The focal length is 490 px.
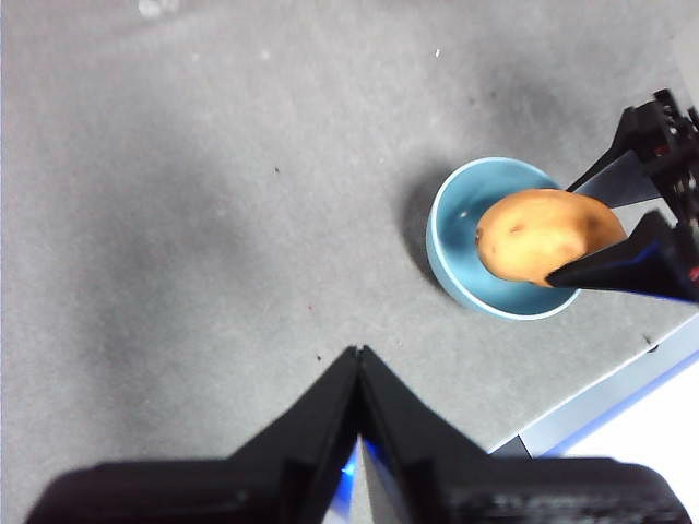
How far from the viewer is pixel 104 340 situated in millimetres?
320

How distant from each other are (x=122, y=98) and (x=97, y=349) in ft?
0.616

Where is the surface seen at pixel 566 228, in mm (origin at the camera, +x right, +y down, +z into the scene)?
(115, -19, 274)

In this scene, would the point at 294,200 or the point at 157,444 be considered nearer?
the point at 157,444

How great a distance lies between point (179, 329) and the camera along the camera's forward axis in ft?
1.090

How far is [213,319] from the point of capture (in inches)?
13.35

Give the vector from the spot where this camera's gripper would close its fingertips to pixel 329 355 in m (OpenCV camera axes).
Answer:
(-0.021, 0.036, 0.226)

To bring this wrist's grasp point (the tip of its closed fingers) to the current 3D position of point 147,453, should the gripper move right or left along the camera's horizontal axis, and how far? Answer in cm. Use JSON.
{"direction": "left", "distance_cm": 12.9}

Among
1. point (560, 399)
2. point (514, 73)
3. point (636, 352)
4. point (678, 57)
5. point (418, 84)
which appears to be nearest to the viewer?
point (560, 399)

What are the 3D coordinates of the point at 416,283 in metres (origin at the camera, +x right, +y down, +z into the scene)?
(0.046, 0.016, 0.382)

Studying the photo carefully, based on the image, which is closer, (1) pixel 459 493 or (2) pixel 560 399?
(1) pixel 459 493

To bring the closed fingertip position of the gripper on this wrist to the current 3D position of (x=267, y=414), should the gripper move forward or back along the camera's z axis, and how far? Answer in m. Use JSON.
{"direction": "forward", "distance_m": 0.205}

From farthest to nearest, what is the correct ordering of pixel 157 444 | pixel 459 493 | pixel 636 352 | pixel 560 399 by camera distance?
1. pixel 636 352
2. pixel 560 399
3. pixel 157 444
4. pixel 459 493

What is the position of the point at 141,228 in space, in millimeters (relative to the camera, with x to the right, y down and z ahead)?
(-151, -24, 347)

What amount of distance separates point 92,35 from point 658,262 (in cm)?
41.6

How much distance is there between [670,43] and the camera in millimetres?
529

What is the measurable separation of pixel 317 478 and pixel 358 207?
325 millimetres

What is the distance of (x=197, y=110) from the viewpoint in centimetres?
38.5

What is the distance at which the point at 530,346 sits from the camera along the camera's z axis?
0.386 meters

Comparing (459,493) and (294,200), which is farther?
(294,200)

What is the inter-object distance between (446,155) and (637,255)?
0.210m

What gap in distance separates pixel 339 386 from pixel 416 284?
0.924 feet

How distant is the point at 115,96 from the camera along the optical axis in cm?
37.3

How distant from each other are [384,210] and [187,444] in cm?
21.9

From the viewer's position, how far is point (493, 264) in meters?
0.297

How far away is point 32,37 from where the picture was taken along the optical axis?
1.221 feet

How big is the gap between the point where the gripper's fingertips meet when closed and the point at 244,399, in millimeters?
226
